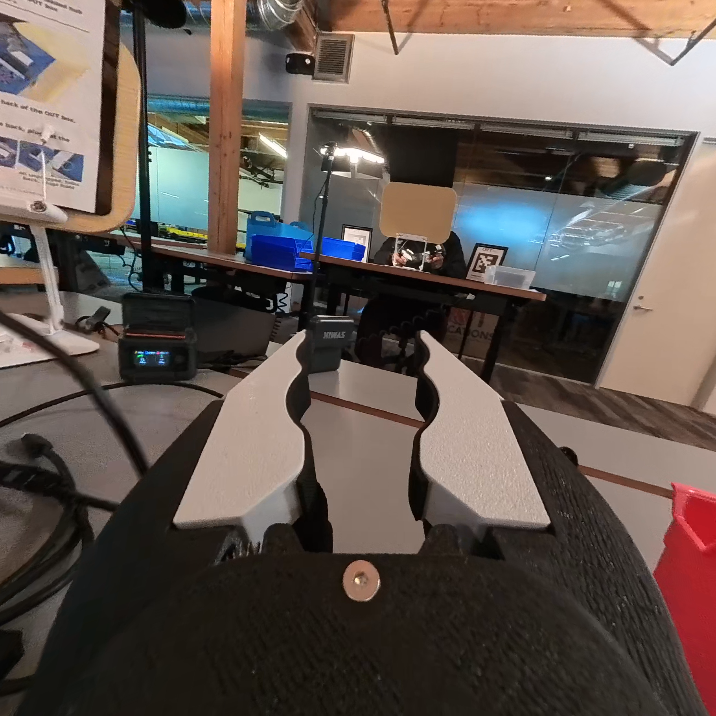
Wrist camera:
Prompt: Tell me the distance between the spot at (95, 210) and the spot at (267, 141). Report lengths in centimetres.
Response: 440 centimetres

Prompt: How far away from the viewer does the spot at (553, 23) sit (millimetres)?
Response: 2757 millimetres

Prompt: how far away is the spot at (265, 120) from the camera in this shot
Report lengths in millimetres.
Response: 3823 millimetres

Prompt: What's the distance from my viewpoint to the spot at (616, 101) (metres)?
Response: 2.82 metres

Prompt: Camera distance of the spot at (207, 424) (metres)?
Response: 0.09 metres

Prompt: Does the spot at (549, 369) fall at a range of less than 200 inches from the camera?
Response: Yes

